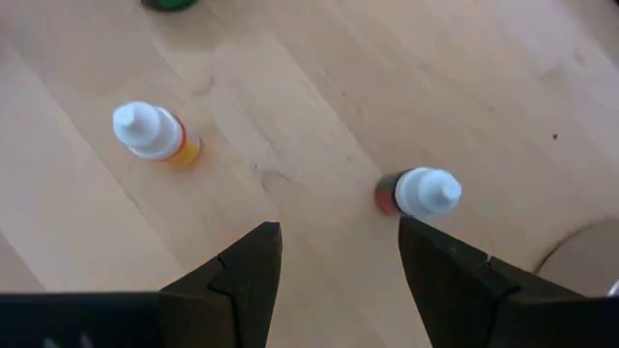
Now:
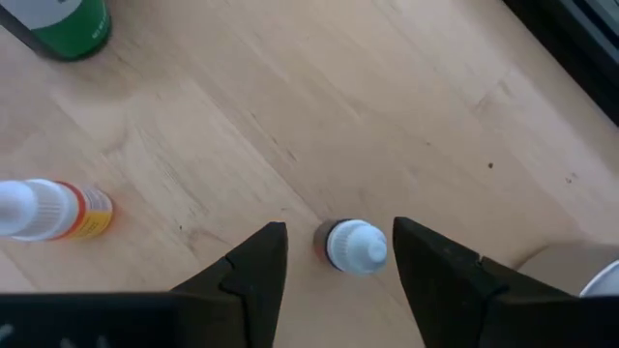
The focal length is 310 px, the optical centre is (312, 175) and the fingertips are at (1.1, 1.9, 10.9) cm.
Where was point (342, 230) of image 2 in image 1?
[412, 176]
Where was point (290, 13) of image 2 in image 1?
out of view
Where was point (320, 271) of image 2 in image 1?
[381, 218]
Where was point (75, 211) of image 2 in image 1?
[180, 140]
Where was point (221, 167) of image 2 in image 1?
[294, 117]
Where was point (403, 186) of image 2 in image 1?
[463, 147]
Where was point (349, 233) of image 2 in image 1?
[421, 177]
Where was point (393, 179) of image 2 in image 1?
[453, 139]
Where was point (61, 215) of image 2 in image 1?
[171, 138]
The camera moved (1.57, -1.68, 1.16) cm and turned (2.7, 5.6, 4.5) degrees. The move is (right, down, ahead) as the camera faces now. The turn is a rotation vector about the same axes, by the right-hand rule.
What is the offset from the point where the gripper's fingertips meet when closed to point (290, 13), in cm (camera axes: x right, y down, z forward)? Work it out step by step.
Match in image 1: out of view, so can't triangulate
Depth by eye ≈ 16.1 cm
Right of the camera = (x − centre x) × depth ÷ focal length = (290 − 312) × 16.1 ÷ 310 = -1.1 cm
Down from the camera = (y − centre y) × depth ÷ focal length = (13 − 175) × 16.1 ÷ 310 = -8.4 cm
Offset = (right, down, depth) − fingertips = (-1.1, -8.4, 16.1) − (1.1, 1.9, 10.9) = (-2.2, -10.3, 5.2) cm
Between the fingers? no
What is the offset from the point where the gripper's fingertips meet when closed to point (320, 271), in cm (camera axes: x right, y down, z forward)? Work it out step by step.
Match in image 1: (381, 218)
Lens distortion: small
With the camera's turn undone = (381, 218) rotated by (-2.7, -5.6, -4.5) degrees = (354, 228)
Disparity in y = 228 − 271 = -43 px
Pixels from centre = 228 − 175 = 53 px
Depth = (focal length × move down − pixels from centre × move ahead) ÷ disparity = (310 × (-1.68) − 53 × 1.16) ÷ (-43) = (-520.8 − 61.48) ÷ (-43) = -582.28 ÷ (-43) = 13.5 cm
Right of the camera = (x − centre x) × depth ÷ focal length = (320 − 312) × 13.5 ÷ 310 = 0.3 cm
Down from the camera = (y − centre y) × depth ÷ focal length = (271 − 175) × 13.5 ÷ 310 = 4.2 cm
Offset = (right, down, depth) − fingertips = (0.3, 4.2, 13.5) − (1.1, 1.9, 10.9) = (-0.8, 2.3, 2.6) cm
Between the fingers? no
